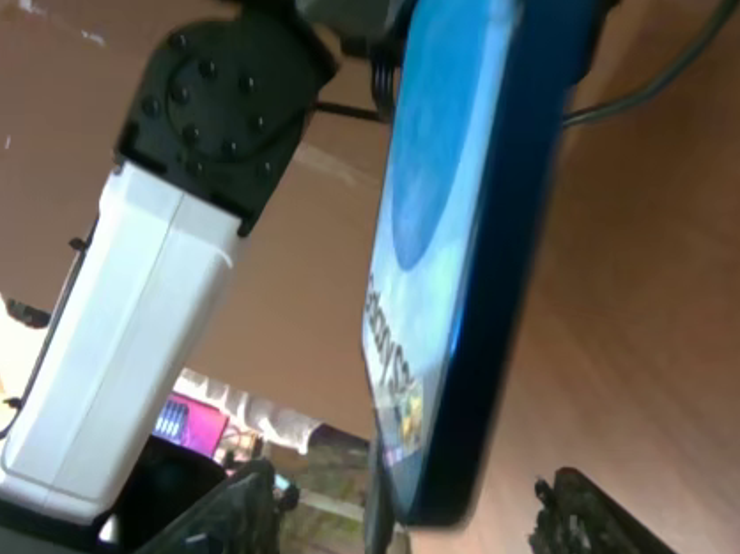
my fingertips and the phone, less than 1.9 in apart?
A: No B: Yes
B
